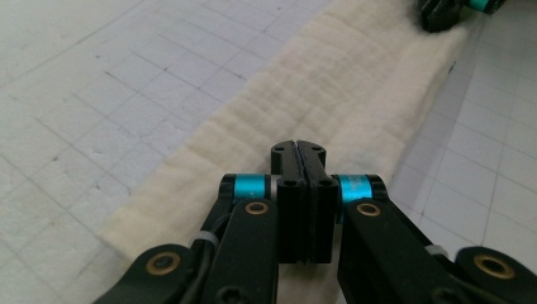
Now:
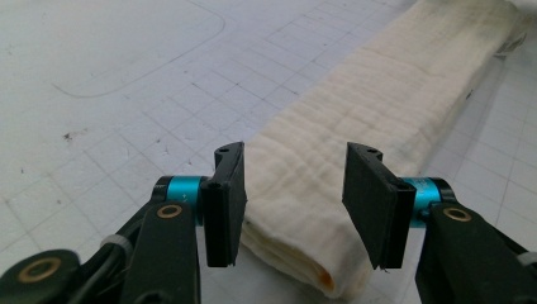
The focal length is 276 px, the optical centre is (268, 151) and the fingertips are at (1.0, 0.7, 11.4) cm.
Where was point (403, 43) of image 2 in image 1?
[376, 12]
